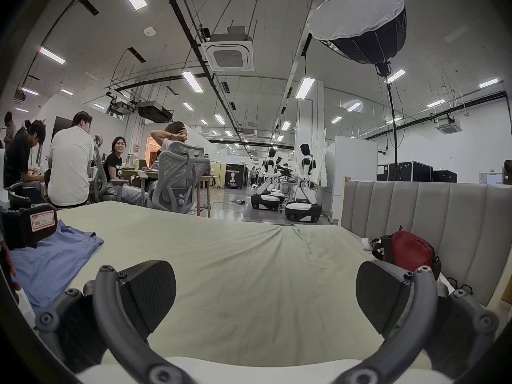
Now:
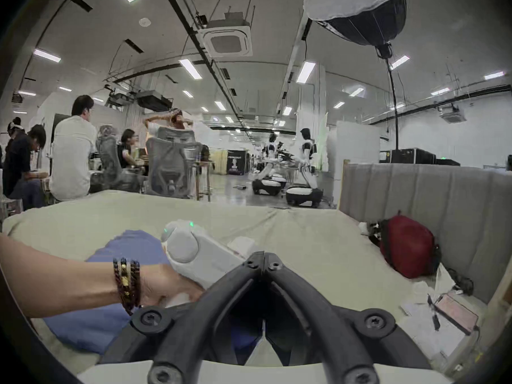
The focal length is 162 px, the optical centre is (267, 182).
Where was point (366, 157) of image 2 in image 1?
[364, 172]
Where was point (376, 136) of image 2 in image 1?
[373, 150]
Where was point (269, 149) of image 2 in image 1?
[268, 164]
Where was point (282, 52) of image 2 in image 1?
[282, 67]
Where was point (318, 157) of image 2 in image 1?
[317, 172]
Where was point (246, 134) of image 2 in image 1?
[245, 148]
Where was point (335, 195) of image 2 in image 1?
[334, 210]
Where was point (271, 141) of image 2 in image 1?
[270, 156]
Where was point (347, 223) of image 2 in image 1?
[350, 239]
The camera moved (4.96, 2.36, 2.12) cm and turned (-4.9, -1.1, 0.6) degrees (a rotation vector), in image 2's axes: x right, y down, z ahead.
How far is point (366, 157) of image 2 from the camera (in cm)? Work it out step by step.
Match in image 1: (364, 172)
Lens distortion: too large to triangulate
Depth by eye ≈ 287.5 cm
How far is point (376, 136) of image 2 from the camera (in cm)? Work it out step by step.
Match in image 1: (373, 150)
Lens distortion: too large to triangulate
Depth by eye ≈ 278.9 cm
